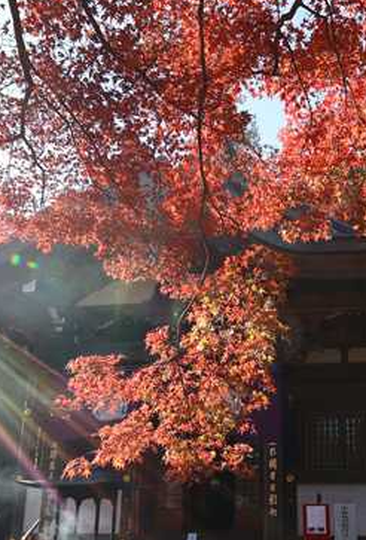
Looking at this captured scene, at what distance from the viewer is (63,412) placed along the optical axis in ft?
34.6

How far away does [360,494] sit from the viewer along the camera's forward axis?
34.0 ft

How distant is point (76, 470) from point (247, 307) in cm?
295

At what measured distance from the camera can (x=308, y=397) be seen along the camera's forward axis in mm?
11317

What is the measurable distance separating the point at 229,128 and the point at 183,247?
216 centimetres

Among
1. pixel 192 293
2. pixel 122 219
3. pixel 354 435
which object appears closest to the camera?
pixel 192 293

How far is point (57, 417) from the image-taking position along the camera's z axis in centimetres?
1102

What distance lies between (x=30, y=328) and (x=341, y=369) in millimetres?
6249

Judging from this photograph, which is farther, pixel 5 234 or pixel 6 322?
pixel 6 322

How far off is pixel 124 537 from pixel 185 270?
5645 mm

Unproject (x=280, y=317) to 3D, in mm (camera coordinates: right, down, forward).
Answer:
(1585, 786, 9496)

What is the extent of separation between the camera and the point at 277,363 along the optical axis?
9503mm

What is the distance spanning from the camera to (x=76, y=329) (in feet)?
38.0

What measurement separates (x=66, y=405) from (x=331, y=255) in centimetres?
493

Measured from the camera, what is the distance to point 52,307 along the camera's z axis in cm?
1161

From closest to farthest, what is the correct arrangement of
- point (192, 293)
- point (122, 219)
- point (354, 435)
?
point (192, 293)
point (122, 219)
point (354, 435)

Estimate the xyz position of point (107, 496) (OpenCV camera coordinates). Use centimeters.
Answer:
(-86, 260, 639)

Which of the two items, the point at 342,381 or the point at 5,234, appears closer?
the point at 5,234

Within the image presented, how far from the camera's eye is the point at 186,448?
272 inches

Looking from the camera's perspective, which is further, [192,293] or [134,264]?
[134,264]

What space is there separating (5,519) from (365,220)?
54.7ft

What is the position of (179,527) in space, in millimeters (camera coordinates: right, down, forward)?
(-66, 5166, 11133)

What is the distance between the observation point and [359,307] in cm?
957
